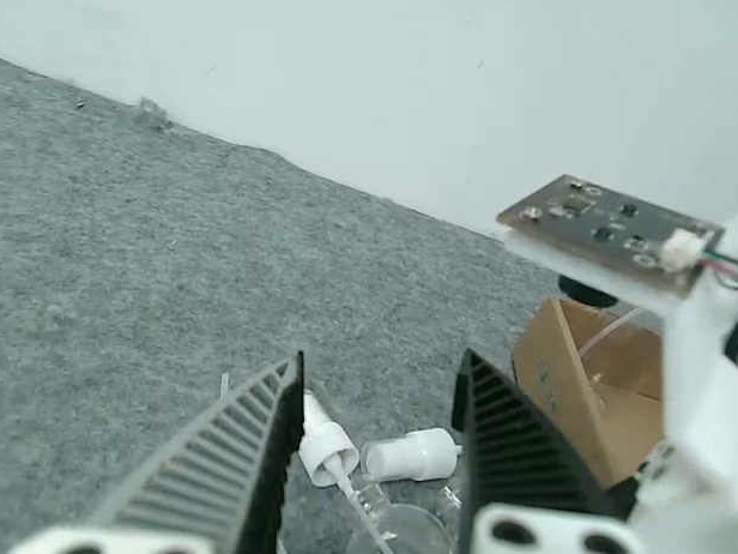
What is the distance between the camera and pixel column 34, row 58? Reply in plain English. Its depth is about 0.522m.
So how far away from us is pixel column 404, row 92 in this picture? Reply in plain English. It's roughly 0.502m from the lens.
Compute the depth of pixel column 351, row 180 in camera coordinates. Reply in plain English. 0.564m or so.
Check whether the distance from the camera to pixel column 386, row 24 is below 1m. Yes.
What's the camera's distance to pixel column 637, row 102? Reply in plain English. About 0.489m.
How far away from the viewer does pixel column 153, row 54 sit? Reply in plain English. About 0.510m.
